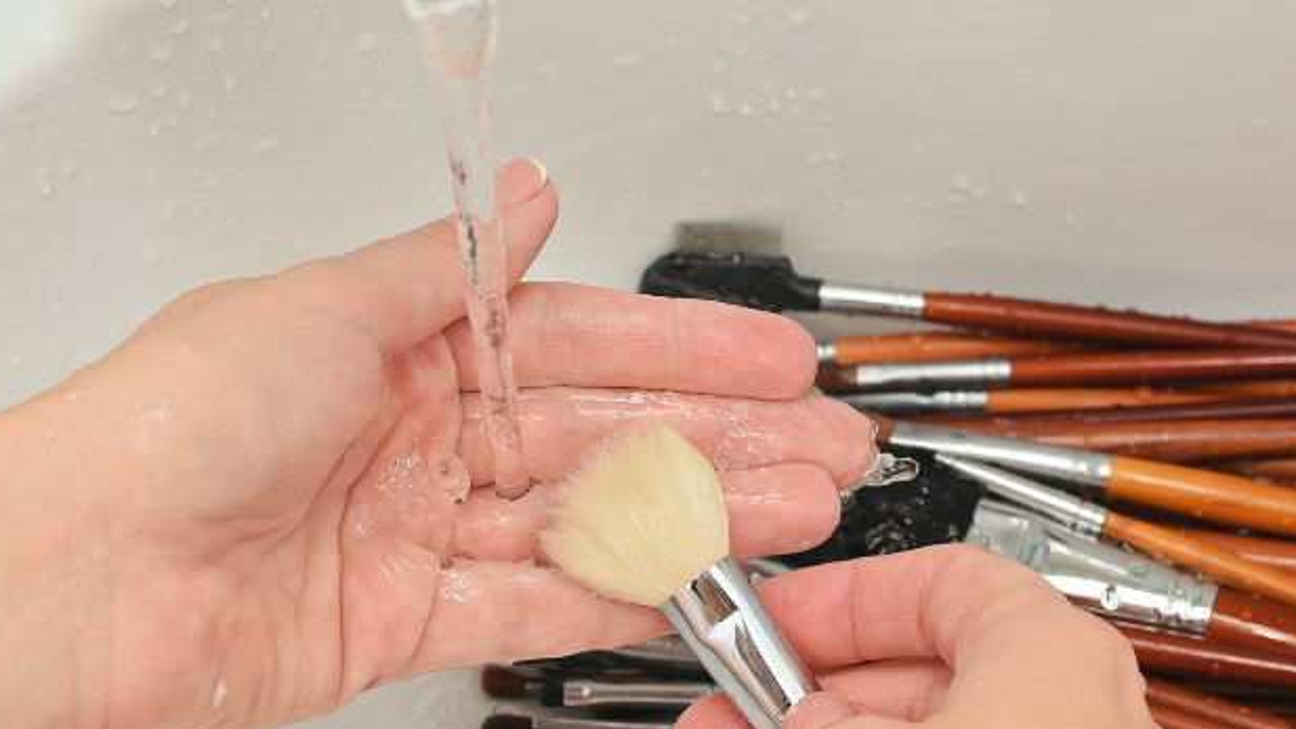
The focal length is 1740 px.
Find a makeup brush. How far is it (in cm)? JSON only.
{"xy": [784, 286], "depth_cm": 47.7}
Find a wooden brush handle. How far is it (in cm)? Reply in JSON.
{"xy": [1101, 322], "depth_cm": 46.2}
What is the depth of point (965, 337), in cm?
47.6
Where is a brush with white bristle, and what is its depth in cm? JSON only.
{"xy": [675, 564], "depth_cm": 32.7}
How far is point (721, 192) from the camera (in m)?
0.485
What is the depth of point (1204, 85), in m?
0.443
